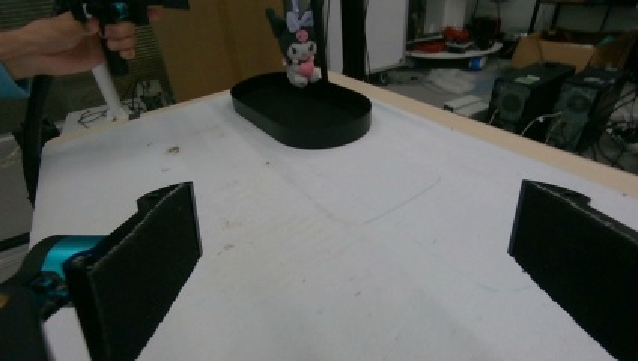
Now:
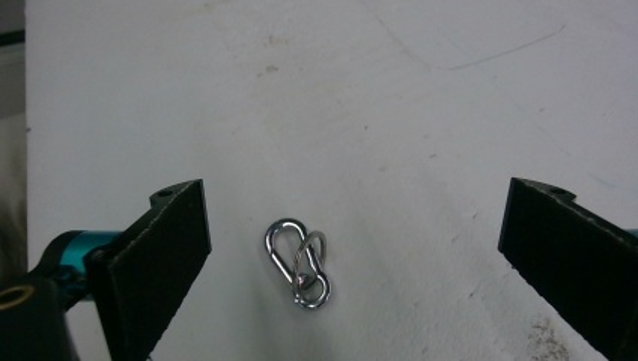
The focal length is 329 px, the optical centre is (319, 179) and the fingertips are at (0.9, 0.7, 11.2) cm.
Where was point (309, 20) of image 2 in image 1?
[256, 204]
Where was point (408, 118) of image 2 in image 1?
[336, 266]
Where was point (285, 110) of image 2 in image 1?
[239, 278]
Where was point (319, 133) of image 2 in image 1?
[267, 291]
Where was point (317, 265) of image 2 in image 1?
out of view
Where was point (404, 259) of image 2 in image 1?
out of view
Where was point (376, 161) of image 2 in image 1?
[314, 306]
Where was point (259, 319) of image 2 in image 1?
out of view
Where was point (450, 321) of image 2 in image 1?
out of view
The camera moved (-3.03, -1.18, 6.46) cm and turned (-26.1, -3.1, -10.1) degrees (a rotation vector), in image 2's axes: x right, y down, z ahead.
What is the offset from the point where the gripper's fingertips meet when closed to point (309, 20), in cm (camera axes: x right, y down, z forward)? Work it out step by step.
Match in image 1: (256, 204)
Lens distortion: small
Without the rotation = (256, 204) rotated by (26.1, 3.1, 10.1) degrees = (281, 38)
Shift in x = 281 - 309 = -28 px
Pixels from centre = 281 - 319 = -38 px
Depth = (focal length · move right - pixels from centre · move ahead) / shift = (329 · (-3.03) - (-38) · 6.46) / (-28) = (-996.87 - (-245.48)) / (-28) = -751.39 / (-28) = 26.8 cm
Right of the camera ≈ -0.8 cm
Down from the camera ≈ -13.2 cm
From the fingertips = (right, down, depth) - fingertips = (-0.8, -13.2, 26.8) - (0.9, 0.7, 11.2) = (-1.7, -13.9, 15.6) cm
Is that point where the fingertips would close? no
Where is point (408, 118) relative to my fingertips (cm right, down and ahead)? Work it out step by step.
Match in image 1: (336, 266)
Lens distortion: small
Without the rotation = (336, 266) rotated by (26.1, 3.1, 10.1) degrees = (352, 117)
Shift in x = 352 - 408 = -56 px
Pixels from centre = 352 - 319 = 33 px
Depth = (focal length · move right - pixels from centre · move ahead) / shift = (329 · (-3.03) - 33 · 6.46) / (-56) = (-996.87 - 213.18) / (-56) = -1210.05 / (-56) = 21.6 cm
Right of the camera = (x - centre x) · depth / focal length = (408 - 319) · 21.6 / 329 = 5.8 cm
Down from the camera = (y - centre y) · depth / focal length = (118 - 179) · 21.6 / 329 = -4.0 cm
From the fingertips = (right, down, depth) - fingertips = (5.8, -4.0, 21.6) - (0.9, 0.7, 11.2) = (4.9, -4.7, 10.4) cm
Is that point where the fingertips would close? no
